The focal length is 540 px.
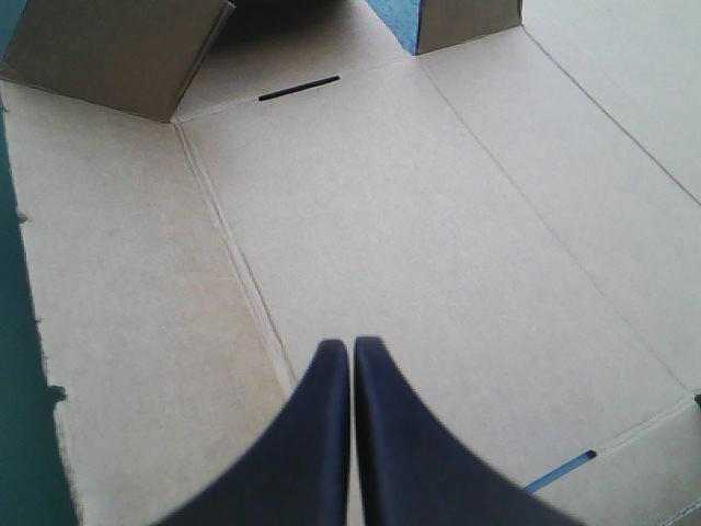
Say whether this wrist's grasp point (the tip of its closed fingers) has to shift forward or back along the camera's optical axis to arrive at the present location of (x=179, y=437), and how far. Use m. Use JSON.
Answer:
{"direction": "forward", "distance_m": 0.090}

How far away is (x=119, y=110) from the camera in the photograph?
34.0 cm

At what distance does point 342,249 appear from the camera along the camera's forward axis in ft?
1.008

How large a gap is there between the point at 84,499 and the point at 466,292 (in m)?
0.199

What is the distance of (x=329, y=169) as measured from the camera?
34.2 cm

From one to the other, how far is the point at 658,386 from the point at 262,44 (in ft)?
1.115

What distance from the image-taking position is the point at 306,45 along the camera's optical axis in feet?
1.357

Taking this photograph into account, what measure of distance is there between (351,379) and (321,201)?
228 mm

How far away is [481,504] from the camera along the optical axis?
2.39 inches

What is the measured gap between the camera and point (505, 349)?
0.277 metres

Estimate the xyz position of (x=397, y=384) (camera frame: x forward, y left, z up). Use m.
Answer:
(0.094, -0.009, -0.026)

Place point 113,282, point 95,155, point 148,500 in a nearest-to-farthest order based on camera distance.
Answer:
point 148,500
point 113,282
point 95,155

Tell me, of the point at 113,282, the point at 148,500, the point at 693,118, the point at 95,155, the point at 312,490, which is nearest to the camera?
the point at 312,490

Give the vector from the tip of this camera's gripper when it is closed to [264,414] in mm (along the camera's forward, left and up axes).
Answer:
(125, 38, -49)

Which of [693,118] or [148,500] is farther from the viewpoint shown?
[693,118]

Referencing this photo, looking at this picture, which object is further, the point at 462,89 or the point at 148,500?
the point at 462,89

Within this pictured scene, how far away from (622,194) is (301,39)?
0.253m

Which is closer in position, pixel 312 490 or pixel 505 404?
pixel 312 490

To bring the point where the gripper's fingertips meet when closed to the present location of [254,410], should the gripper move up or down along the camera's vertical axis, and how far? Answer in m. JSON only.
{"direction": "down", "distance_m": 0.047}

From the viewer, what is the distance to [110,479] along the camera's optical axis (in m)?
0.185

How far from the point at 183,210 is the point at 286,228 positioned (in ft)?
0.196

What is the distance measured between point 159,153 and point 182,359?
150 millimetres

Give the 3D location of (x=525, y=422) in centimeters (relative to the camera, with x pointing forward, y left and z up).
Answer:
(25.7, -8.4, -8.8)

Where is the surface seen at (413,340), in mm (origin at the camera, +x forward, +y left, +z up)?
(277, -34, -53)

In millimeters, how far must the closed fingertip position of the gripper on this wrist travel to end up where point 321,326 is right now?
160

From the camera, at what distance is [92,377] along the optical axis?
0.675ft

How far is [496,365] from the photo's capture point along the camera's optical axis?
27.2 centimetres
